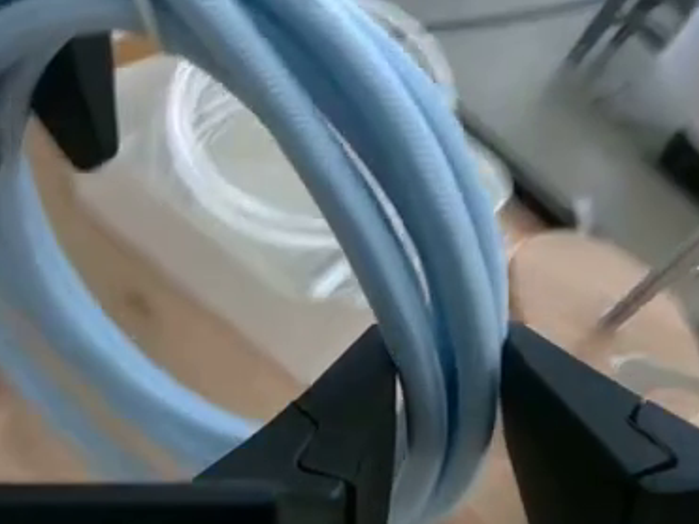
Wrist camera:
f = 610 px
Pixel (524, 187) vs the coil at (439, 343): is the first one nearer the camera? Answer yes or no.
no
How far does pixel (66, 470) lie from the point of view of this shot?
I'd say 24.1 cm.
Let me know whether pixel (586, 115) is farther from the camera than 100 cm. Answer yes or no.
yes
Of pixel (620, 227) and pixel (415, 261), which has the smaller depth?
Pixel (415, 261) is nearer the lens.
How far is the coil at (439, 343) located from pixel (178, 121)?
That's roughly 23.2 cm.
